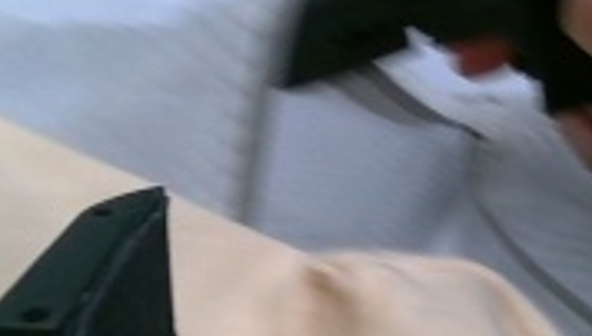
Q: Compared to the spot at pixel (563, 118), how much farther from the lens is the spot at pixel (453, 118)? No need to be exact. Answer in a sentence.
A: The spot at pixel (453, 118) is farther by 95 millimeters.
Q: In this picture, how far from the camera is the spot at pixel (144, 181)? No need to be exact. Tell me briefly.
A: Close to 258 millimeters.
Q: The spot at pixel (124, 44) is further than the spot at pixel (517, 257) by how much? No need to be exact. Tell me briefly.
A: Something like 59 millimeters.
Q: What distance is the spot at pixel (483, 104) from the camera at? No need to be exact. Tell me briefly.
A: 319 millimeters, roughly.
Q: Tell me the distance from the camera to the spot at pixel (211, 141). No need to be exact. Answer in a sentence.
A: The depth is 278 millimeters.
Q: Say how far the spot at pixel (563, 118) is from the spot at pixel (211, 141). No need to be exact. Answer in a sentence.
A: It comes to 129 millimeters.
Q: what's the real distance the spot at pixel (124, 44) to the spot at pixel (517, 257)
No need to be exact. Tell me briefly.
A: Around 185 millimeters, point to point.
